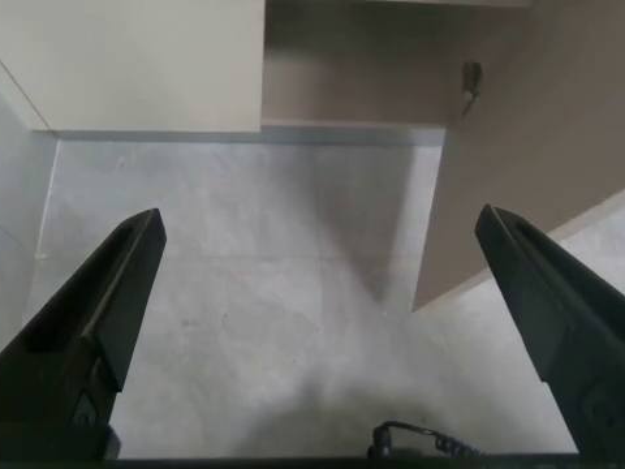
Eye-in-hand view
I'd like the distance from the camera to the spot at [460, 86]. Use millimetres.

Looks like 816 millimetres.

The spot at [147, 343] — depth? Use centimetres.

The camera is 75.5 centimetres from the spot at [147, 343].

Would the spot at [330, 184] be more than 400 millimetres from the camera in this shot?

yes

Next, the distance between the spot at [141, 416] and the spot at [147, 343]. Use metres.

~0.123 metres

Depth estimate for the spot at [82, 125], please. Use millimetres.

The depth is 761 millimetres.

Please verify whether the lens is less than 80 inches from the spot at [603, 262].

yes

